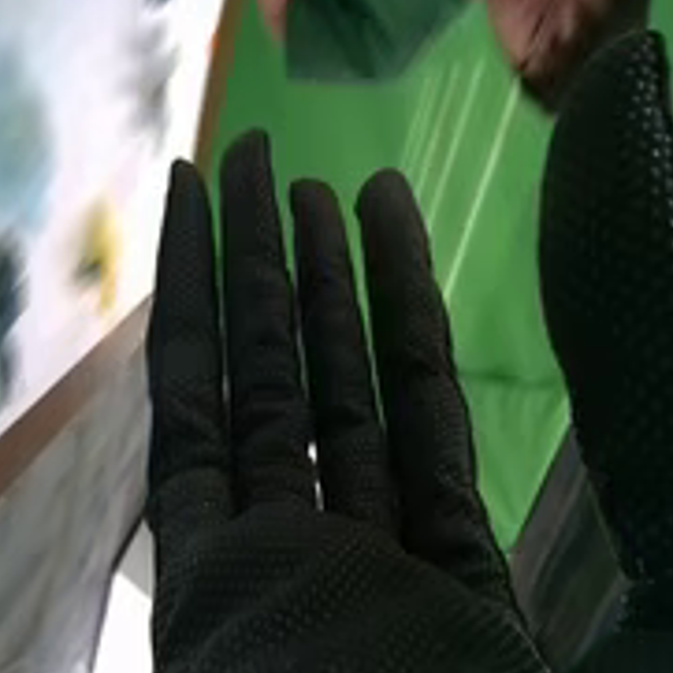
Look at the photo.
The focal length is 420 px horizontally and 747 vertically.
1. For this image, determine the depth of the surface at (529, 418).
49.2 in
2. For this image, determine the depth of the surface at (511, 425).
49.6 in
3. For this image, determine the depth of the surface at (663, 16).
41.3 in
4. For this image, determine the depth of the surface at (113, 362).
13.6 in
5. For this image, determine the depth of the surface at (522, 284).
46.9 in
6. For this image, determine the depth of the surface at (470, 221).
46.8 in
